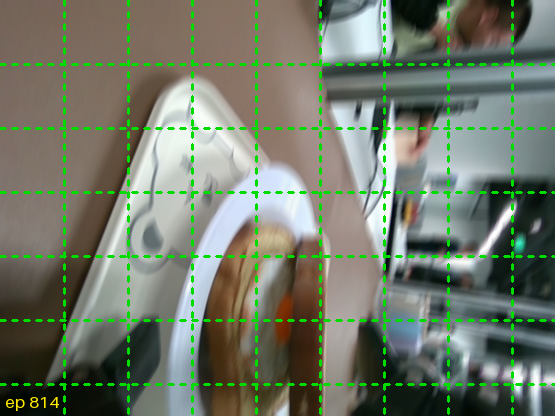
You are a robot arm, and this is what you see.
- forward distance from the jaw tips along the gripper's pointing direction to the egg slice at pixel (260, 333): 5.0cm.
